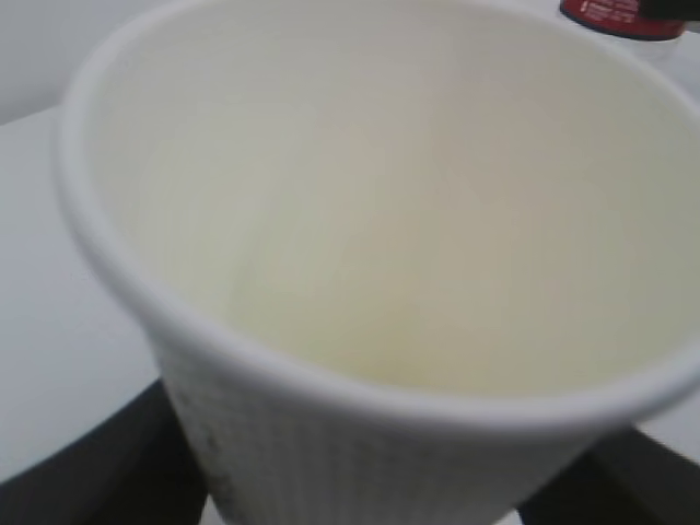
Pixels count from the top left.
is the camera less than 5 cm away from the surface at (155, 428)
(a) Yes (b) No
b
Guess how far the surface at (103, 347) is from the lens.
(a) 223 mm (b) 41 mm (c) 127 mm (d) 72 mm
a
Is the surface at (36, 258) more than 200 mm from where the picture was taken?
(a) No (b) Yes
b
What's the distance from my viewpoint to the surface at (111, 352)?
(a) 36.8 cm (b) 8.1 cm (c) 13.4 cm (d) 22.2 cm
d
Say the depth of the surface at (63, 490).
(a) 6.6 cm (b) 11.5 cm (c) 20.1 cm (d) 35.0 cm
a
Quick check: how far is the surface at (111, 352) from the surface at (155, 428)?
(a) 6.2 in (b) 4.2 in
a
